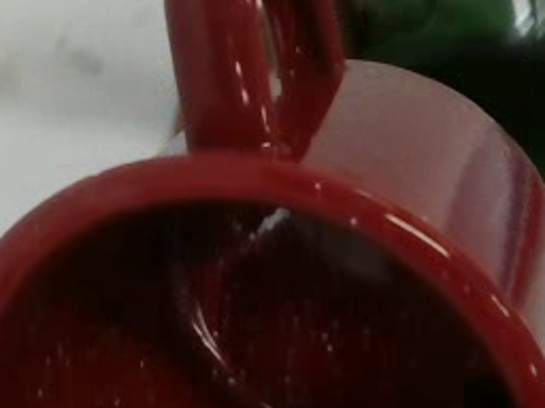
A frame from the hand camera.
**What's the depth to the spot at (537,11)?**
36.6 cm

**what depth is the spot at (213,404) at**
24.2 cm

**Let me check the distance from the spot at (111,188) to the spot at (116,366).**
6.8 cm

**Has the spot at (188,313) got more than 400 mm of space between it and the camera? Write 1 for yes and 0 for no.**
0

